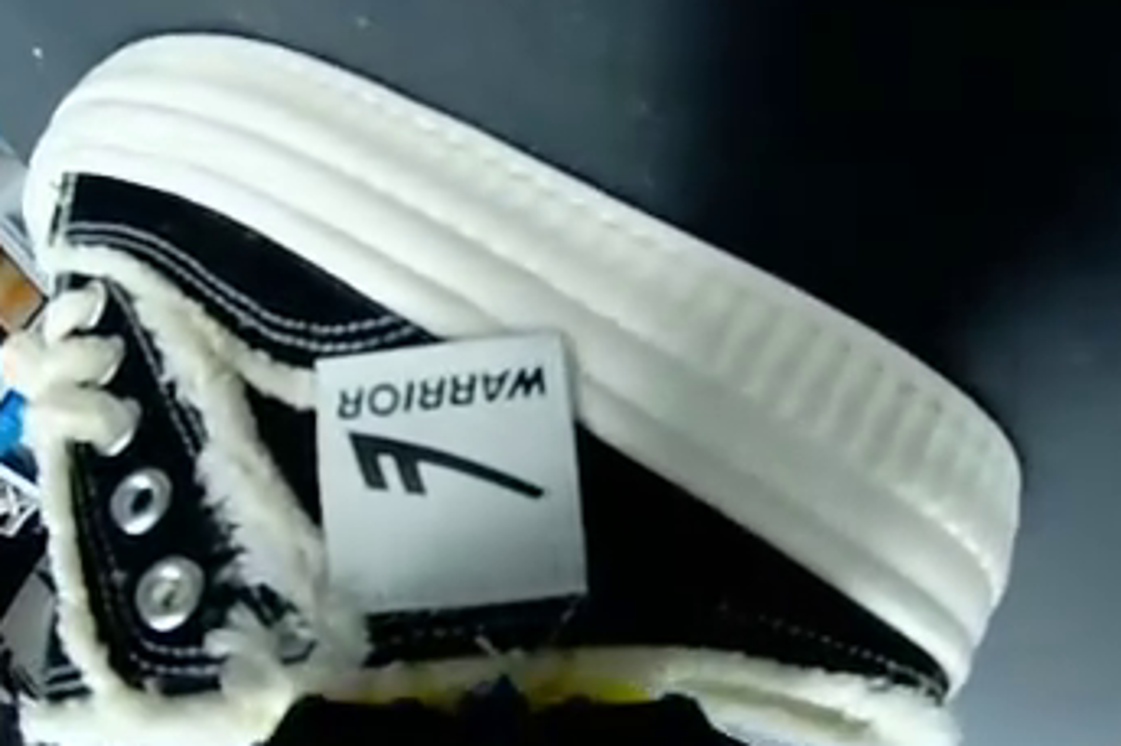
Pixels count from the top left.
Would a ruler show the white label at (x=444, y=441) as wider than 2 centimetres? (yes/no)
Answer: Yes.
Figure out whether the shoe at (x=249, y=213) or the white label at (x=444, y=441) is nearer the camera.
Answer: The white label.
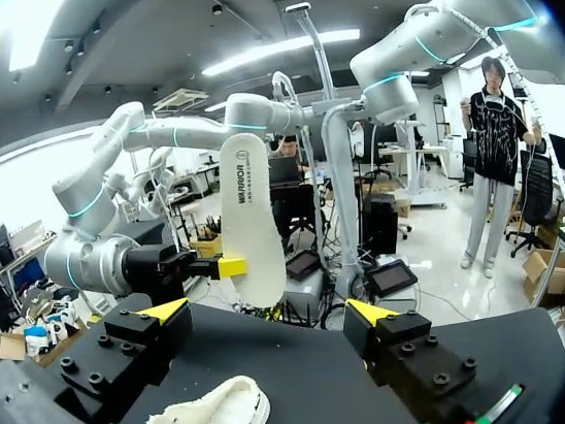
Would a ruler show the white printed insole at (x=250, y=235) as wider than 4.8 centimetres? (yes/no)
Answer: Yes.
